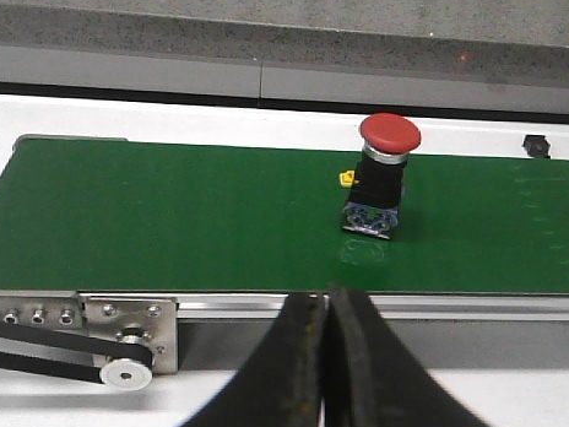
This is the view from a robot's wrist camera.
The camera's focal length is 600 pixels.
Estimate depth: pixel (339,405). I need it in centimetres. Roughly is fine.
10 centimetres
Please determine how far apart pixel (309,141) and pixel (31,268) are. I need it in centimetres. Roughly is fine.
32 centimetres
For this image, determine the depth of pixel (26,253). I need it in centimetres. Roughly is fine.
37 centimetres
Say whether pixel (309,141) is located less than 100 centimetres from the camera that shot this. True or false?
true
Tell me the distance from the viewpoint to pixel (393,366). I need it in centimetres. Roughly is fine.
9 centimetres
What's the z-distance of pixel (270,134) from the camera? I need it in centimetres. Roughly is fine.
61 centimetres
